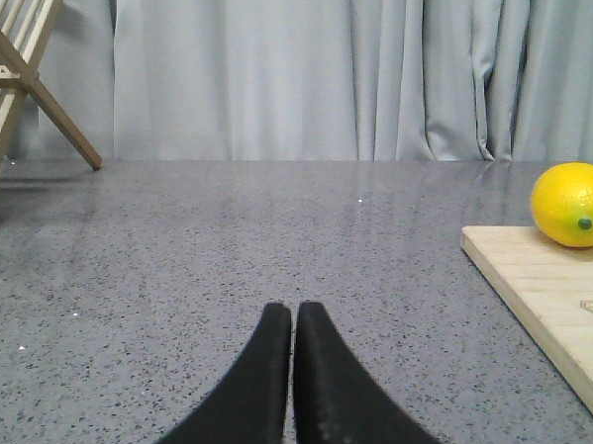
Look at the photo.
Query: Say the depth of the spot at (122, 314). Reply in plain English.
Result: Depth: 13.1 inches.
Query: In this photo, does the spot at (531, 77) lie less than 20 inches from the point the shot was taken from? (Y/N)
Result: N
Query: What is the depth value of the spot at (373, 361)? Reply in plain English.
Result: About 11.3 inches from the camera.
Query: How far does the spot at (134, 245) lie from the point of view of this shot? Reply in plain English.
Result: The spot at (134, 245) sits about 17.5 inches away.
